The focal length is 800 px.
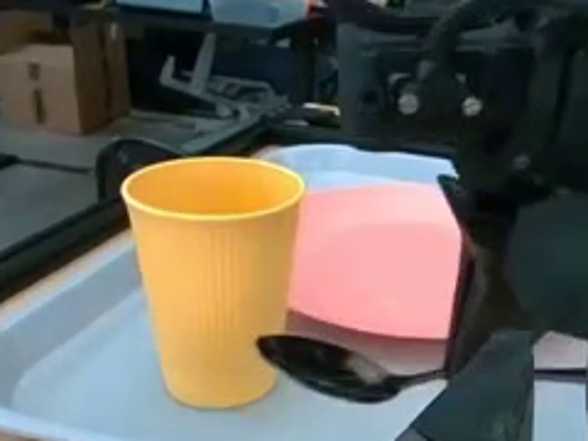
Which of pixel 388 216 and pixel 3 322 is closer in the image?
pixel 3 322

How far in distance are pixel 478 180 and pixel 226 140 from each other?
540 millimetres

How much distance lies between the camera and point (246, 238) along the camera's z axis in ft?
1.196

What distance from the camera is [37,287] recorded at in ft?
1.747

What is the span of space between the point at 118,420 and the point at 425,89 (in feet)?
0.806

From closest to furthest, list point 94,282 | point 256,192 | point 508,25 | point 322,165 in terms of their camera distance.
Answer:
point 508,25
point 256,192
point 94,282
point 322,165

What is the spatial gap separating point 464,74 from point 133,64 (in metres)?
3.304

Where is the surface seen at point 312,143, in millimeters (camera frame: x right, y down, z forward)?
(22, -77, 809)

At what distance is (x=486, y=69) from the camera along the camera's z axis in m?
0.234

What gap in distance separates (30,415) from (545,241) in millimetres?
289

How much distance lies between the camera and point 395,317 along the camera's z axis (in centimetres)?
46.9

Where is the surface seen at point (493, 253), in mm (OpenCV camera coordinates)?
(65, 11, 253)

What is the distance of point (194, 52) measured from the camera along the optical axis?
3.240m

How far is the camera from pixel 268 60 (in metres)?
2.940

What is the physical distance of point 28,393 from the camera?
0.425 metres

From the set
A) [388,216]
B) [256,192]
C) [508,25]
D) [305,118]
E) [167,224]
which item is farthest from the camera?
[305,118]

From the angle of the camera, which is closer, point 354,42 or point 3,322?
point 354,42

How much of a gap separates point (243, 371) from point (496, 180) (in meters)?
0.189

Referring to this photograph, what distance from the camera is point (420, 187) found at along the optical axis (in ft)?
2.116

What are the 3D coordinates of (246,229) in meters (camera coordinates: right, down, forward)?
(-0.019, 0.004, 0.362)

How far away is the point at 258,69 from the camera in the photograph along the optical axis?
117.98 inches

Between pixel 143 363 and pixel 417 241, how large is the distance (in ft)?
0.721

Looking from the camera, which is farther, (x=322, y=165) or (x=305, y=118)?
(x=305, y=118)
